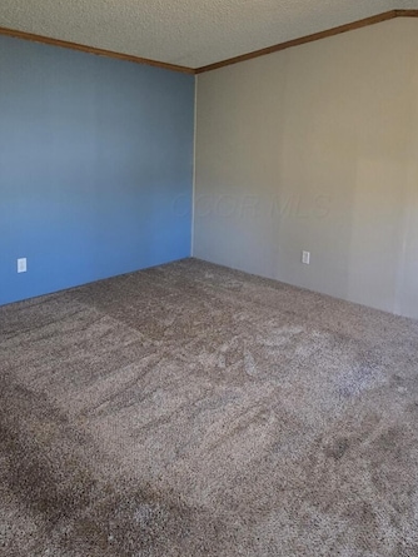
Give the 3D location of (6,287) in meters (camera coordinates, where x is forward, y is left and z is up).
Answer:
(3.78, 1.63, -0.02)

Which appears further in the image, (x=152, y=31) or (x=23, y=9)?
(x=152, y=31)

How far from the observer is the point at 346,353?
3026 mm

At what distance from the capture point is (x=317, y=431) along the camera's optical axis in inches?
90.0

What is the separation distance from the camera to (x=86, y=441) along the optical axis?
7.40 feet

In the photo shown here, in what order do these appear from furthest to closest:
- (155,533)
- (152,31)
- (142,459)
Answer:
(152,31), (142,459), (155,533)

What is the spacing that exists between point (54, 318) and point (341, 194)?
2597mm

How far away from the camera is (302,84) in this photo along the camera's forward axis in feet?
12.3

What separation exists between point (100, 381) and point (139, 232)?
2.21 m

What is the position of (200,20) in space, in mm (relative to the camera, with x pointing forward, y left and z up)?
(3134, 66, 2050)

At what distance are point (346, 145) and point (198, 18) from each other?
1.64 metres

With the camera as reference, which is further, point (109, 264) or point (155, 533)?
point (109, 264)

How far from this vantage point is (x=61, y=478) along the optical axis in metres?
2.05

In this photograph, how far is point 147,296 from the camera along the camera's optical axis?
405 cm

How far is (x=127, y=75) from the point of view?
158 inches

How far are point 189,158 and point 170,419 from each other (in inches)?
128

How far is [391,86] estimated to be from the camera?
10.5 feet

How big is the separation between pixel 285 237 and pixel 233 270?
2.54 ft

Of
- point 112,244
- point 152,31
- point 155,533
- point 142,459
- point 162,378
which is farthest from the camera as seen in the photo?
point 112,244

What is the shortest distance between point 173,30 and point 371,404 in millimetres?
3096

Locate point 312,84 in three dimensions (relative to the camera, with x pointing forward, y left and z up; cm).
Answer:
(368, -96, 181)

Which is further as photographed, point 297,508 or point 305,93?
point 305,93

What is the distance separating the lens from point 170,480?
2.01 meters
